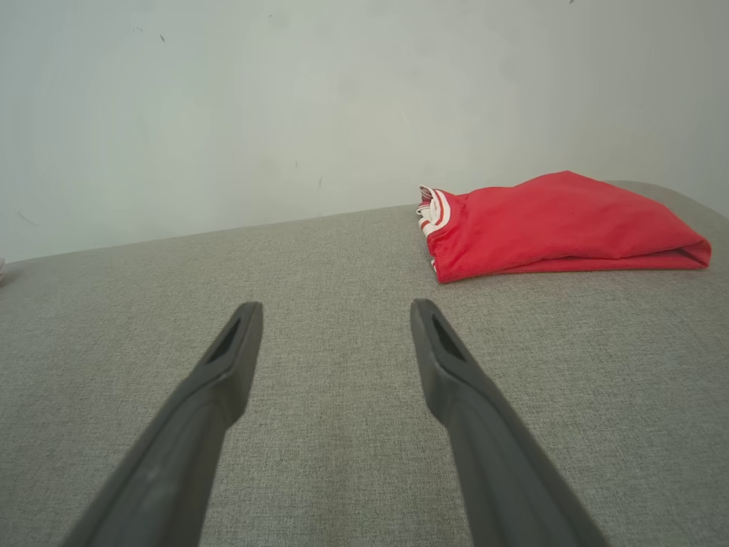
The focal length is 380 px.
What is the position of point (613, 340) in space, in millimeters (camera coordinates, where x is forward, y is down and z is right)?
(234, 42, 155)

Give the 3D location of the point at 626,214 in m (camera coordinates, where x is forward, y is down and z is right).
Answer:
(0.306, -0.048, 0.214)

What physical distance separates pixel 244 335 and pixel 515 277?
0.824ft

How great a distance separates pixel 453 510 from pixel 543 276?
18.7 centimetres

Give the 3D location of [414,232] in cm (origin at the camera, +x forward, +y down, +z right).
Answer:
(37.9, -4.1, 5.0)

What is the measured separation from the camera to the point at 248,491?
7.38 inches

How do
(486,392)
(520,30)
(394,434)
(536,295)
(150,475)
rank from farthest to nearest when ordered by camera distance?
(520,30)
(536,295)
(394,434)
(486,392)
(150,475)

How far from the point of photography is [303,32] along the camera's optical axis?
49.4cm

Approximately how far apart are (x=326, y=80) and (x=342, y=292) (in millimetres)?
368

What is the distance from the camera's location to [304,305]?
29.4cm

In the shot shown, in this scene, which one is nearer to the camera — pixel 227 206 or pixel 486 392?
pixel 486 392

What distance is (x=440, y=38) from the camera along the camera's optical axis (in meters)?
0.497

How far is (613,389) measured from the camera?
0.208 m

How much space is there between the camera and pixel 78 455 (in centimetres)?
21.3

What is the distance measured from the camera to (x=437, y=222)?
336mm

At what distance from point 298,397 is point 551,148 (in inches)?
21.24

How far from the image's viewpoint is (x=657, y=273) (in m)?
0.283

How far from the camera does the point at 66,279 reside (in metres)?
0.399

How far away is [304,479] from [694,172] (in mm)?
720

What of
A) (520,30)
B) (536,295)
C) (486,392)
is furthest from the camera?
(520,30)

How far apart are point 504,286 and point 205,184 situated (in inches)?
20.17

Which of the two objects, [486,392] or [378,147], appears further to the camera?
[378,147]

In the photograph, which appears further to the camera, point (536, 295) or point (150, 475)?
point (536, 295)
